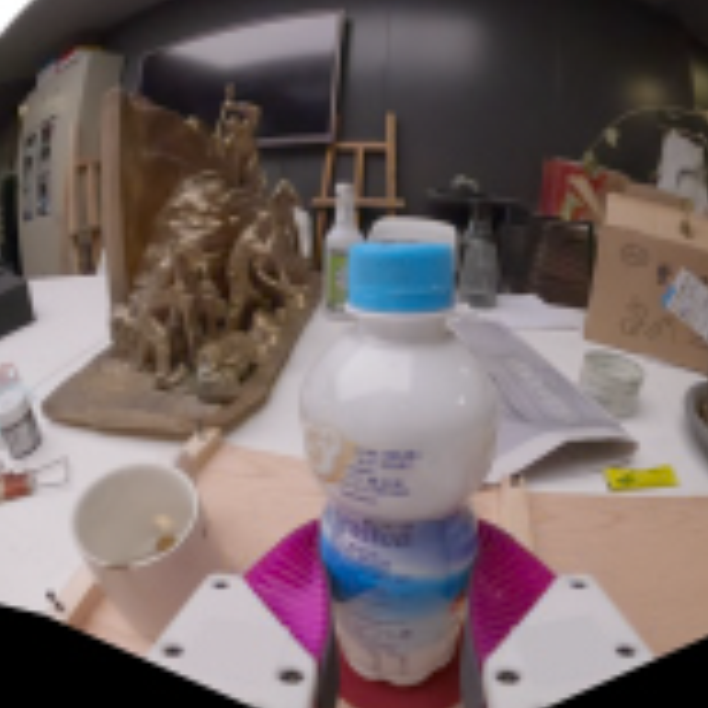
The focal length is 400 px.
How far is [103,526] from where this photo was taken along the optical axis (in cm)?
19.7

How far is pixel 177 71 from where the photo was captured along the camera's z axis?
196.5cm

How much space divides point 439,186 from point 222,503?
7.152ft

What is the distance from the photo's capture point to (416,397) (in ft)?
0.293

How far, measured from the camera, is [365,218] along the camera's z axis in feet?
7.313

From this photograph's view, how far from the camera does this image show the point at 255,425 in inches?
15.93

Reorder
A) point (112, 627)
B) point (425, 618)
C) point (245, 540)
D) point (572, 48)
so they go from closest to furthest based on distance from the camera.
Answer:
point (425, 618) < point (112, 627) < point (245, 540) < point (572, 48)

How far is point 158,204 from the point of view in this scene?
497mm

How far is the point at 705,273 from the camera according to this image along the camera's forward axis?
0.452 m

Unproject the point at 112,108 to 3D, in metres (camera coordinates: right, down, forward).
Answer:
(-0.317, -0.307, 0.355)

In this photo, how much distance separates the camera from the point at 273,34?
1804 mm

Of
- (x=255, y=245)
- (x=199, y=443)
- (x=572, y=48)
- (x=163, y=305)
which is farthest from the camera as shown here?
(x=572, y=48)

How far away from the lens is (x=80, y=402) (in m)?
0.367

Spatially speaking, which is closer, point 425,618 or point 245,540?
point 425,618

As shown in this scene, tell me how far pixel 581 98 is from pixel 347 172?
149.2 centimetres

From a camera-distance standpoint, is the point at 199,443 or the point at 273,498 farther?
the point at 199,443

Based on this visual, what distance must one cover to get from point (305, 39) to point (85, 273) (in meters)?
2.155

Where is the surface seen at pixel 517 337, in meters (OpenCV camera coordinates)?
(0.251, -0.026, 0.587)

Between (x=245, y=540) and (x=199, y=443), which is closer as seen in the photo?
(x=245, y=540)

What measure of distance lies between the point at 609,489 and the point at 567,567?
0.363 feet

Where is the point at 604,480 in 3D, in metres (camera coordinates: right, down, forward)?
(0.230, 0.118, 0.308)

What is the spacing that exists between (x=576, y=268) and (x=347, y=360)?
80.02 inches

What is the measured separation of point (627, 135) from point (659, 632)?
2602 millimetres
